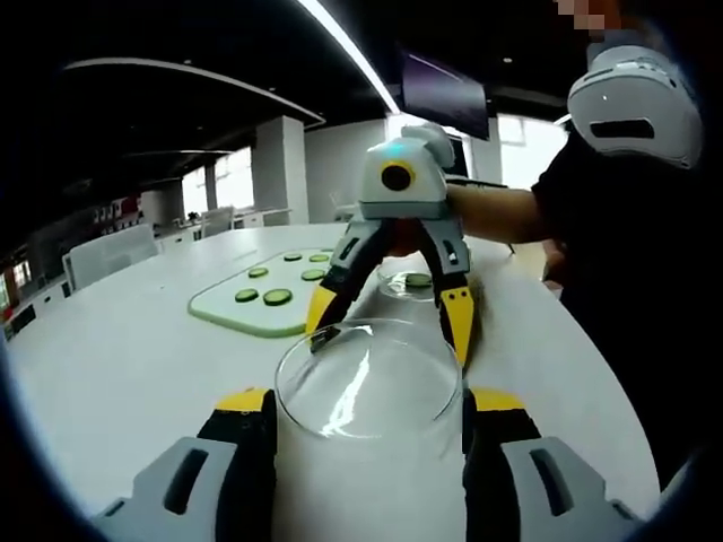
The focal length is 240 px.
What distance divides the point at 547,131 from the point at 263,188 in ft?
19.181

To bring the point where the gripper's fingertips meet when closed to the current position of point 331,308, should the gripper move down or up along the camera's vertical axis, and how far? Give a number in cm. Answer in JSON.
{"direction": "up", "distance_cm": 2.5}

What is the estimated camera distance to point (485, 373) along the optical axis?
0.134 meters

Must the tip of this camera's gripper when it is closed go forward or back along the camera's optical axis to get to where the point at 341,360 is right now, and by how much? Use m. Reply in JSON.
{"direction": "forward", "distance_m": 0.030}

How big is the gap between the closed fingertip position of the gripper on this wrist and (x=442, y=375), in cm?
5.2

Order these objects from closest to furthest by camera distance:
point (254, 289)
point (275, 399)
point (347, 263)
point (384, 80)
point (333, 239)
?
point (275, 399) → point (347, 263) → point (254, 289) → point (333, 239) → point (384, 80)

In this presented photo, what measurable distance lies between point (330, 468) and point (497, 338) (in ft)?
0.504

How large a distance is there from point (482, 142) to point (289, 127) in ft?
12.274

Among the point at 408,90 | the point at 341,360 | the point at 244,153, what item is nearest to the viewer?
the point at 341,360

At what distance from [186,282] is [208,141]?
561.2 centimetres

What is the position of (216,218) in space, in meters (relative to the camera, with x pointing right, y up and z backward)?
(-1.729, 0.642, -2.246)

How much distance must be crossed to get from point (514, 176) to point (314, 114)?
4.078m

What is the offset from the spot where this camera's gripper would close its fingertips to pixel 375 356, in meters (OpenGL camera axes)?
(0.007, -0.005, -0.034)

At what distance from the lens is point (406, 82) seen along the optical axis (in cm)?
68.7

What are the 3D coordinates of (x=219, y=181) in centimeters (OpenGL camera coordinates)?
(-377.3, 237.1, -482.3)

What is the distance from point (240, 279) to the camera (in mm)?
316

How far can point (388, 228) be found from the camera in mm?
212

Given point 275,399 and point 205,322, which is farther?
point 205,322

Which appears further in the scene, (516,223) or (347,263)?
(516,223)

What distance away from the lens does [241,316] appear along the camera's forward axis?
20.8 cm

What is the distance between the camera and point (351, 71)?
8.567ft

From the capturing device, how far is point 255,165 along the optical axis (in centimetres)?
401.8

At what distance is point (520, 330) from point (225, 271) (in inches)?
17.51

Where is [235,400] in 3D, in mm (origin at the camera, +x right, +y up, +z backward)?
(-58, -54, -82)

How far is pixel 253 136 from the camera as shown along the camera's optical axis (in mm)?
4135

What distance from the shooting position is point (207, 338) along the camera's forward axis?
179 millimetres

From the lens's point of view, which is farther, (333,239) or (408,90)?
(408,90)
